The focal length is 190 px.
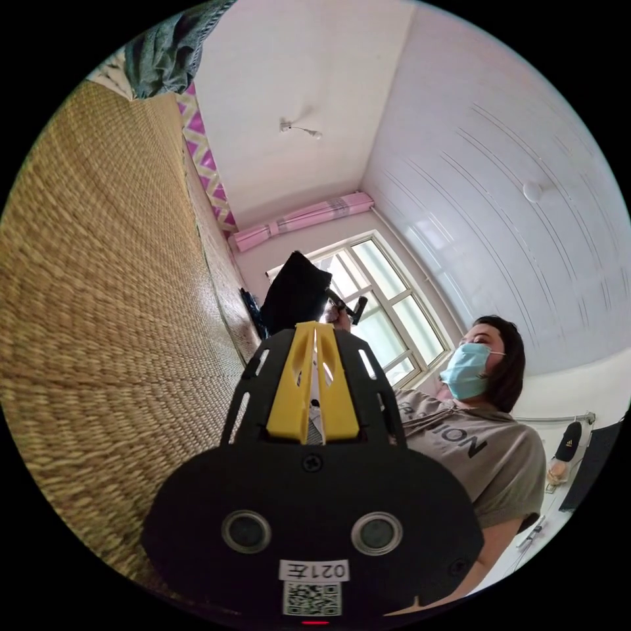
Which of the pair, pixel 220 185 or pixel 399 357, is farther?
pixel 399 357

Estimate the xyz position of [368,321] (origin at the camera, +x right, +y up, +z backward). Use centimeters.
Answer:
(68.0, -1.2, -242.0)

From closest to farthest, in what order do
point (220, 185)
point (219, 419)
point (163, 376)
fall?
point (163, 376)
point (219, 419)
point (220, 185)

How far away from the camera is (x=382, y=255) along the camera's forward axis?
2.654m

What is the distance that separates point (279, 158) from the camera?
1.600 m

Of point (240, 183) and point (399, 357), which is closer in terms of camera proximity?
point (240, 183)

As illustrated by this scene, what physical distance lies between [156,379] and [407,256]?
3017mm

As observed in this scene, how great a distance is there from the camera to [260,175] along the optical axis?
5.547 feet

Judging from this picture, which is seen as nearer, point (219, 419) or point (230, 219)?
point (219, 419)

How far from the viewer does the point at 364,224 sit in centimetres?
259.2

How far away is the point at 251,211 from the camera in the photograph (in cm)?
210.6

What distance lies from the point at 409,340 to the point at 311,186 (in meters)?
2.539

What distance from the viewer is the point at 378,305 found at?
2.472 meters

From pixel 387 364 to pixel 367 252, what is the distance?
1658 mm

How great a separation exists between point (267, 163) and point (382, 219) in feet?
6.180

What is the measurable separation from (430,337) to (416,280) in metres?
0.867

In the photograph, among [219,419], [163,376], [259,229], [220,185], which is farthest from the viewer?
[259,229]

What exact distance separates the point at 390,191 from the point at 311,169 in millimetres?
1151

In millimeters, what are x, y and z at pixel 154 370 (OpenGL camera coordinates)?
(-132, -40, -111)

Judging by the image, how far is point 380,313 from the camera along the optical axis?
2.461 m

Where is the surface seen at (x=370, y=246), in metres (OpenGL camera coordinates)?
(0.818, 1.155, -2.670)

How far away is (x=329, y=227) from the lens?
2495 millimetres

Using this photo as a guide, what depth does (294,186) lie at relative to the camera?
208.9 cm
